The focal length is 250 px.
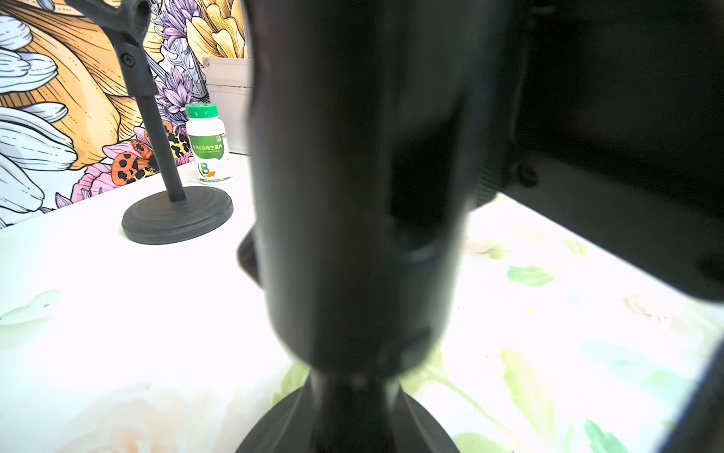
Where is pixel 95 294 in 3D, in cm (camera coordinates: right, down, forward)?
(-21.7, 5.9, 21.2)

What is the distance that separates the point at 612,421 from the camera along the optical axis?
14.3 cm

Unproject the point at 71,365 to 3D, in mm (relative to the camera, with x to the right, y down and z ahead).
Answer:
(-181, 88, 162)

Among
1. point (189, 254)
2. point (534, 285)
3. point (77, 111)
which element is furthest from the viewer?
point (77, 111)

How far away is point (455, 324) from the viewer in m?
0.20

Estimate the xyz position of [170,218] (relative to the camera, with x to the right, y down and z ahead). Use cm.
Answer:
(-20.6, -0.1, 28.5)

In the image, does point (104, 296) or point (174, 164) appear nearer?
point (104, 296)

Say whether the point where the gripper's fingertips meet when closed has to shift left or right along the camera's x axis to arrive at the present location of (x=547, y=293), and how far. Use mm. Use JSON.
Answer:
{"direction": "right", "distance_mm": 172}

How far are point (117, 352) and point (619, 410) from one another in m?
0.32

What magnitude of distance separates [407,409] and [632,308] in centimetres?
26.7

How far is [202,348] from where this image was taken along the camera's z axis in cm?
17.4

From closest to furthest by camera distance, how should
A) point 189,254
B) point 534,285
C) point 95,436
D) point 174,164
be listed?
point 95,436
point 534,285
point 189,254
point 174,164

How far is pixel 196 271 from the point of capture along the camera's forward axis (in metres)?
0.24

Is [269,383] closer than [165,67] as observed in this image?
Yes

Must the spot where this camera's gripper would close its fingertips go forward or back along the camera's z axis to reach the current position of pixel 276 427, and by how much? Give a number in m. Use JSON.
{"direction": "forward", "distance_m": 0.019}

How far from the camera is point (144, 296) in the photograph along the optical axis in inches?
8.33

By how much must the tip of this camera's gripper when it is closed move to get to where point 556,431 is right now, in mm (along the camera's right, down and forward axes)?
(111, 58, 43)

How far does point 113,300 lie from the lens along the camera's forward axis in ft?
0.68

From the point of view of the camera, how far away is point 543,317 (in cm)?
20.4

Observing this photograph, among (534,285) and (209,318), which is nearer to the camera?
(209,318)

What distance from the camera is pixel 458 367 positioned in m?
0.17

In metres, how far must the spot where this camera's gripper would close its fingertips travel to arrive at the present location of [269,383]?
0.09

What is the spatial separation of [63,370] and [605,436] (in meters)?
0.32

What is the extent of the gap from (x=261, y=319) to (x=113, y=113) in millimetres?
438

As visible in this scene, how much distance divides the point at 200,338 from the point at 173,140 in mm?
464

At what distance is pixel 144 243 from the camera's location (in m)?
0.27

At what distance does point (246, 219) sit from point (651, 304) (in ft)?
1.35
